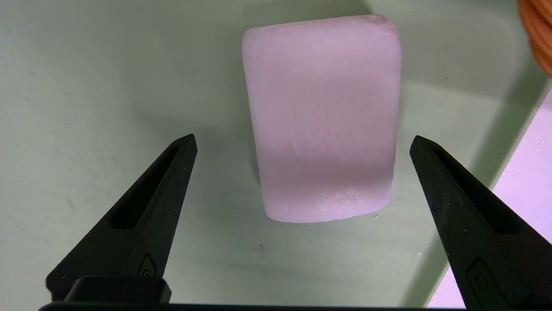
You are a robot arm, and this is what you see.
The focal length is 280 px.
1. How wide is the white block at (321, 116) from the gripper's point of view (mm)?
Around 58 millimetres across.
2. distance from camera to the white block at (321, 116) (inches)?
I'd estimate 4.3 inches.
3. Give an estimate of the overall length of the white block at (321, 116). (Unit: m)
My estimate is 0.085 metres.
